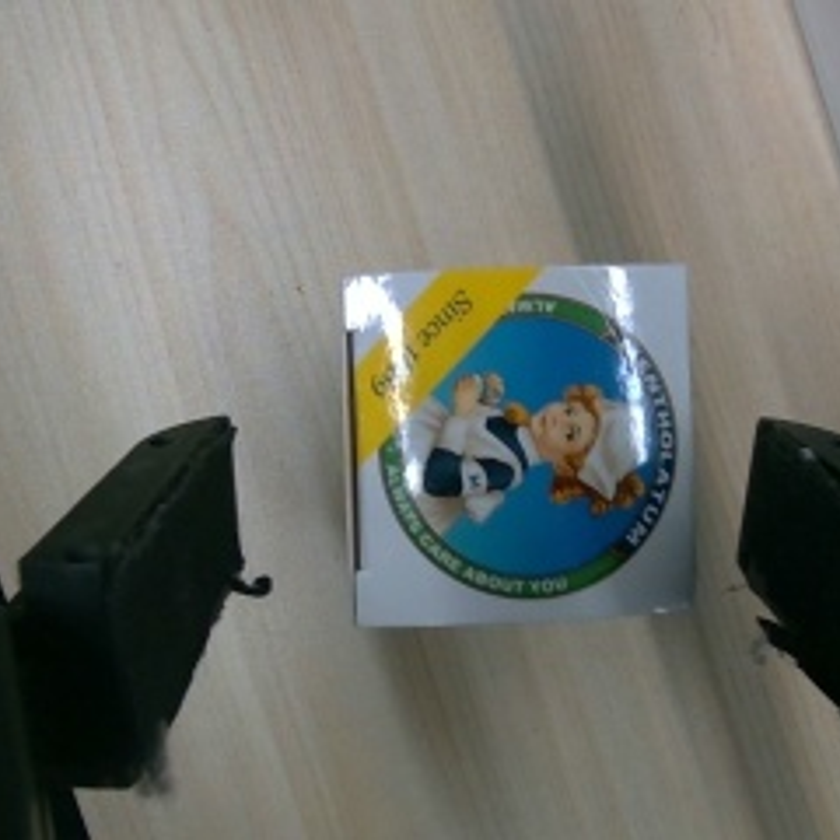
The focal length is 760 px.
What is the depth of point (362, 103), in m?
0.16
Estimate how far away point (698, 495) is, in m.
0.16
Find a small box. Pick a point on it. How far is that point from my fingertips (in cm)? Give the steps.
Where the fingertips would meet: pixel (486, 463), depth ~ 11.2 cm
Small box: pixel (516, 365), depth ~ 11.3 cm
Forward = object depth - fingertip depth = 11.3 - 11.2 = 0.1 cm
Right of the fingertips ~ 0.5 cm
Down from the fingertips ~ -1.4 cm
Distance = sqrt(forward**2 + right**2 + down**2) = sqrt(0.1**2 + 0.5**2 + (-1.4)**2) = 1.5 cm
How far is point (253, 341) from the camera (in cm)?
16.0
